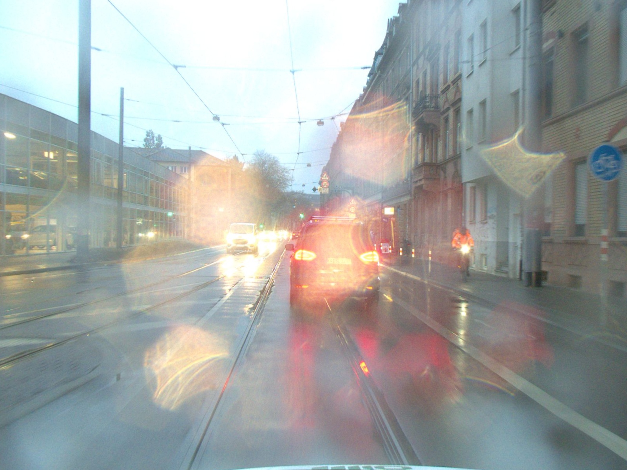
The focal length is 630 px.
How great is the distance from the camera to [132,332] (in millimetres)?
9287

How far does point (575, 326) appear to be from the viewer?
10.3 m

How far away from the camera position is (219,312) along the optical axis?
38.8ft

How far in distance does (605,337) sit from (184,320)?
6667mm

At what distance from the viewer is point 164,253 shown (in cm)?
3754

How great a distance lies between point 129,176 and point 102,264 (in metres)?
20.9

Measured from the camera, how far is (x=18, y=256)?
30196 millimetres

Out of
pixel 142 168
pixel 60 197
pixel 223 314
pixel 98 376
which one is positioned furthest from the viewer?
pixel 142 168

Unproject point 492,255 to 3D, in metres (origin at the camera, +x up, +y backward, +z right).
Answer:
(-0.72, -23.64, 6.72)

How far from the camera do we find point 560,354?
8412 millimetres

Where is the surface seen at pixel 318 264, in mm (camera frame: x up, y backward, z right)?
(-534, -11857, 87)

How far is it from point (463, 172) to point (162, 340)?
19.1m

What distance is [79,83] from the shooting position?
27672 millimetres

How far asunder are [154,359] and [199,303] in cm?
572

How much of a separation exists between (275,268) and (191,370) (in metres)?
4.99

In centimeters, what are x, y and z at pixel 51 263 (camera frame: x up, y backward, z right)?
(-116, -2725, -1116)

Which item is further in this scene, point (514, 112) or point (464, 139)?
point (464, 139)

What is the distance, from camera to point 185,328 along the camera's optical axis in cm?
995

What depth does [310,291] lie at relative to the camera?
39.0 ft

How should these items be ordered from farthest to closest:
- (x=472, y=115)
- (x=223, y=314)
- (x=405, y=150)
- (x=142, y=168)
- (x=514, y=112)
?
1. (x=142, y=168)
2. (x=405, y=150)
3. (x=472, y=115)
4. (x=514, y=112)
5. (x=223, y=314)

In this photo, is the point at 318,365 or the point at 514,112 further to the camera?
the point at 514,112

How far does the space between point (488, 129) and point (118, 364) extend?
59.2 feet

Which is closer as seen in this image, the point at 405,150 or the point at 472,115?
the point at 472,115
